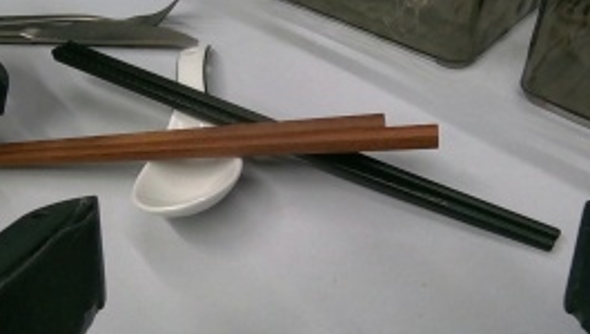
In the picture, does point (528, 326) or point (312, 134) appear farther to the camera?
point (312, 134)

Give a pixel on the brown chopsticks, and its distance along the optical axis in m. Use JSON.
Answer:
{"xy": [181, 143], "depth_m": 0.188}

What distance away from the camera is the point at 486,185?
0.177m

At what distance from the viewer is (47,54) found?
0.296 meters

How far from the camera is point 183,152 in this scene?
0.188m

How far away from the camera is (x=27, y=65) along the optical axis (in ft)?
0.951

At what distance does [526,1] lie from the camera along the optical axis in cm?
23.4

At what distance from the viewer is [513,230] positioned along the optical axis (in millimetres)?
159

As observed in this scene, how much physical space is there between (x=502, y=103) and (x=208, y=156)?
0.406 ft

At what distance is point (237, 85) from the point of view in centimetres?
24.3

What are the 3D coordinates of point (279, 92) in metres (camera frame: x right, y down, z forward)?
(-0.008, -0.036, 0.234)

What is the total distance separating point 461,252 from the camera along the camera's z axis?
16.0 centimetres

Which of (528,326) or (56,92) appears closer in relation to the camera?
(528,326)

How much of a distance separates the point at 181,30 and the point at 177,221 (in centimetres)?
14.7

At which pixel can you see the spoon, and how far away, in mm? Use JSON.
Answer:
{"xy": [183, 181], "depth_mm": 187}

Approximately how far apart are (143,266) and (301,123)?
0.256ft

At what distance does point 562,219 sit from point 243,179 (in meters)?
0.117

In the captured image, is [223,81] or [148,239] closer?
[148,239]

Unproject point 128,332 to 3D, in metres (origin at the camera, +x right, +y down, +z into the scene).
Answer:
(-0.055, 0.055, 0.158)
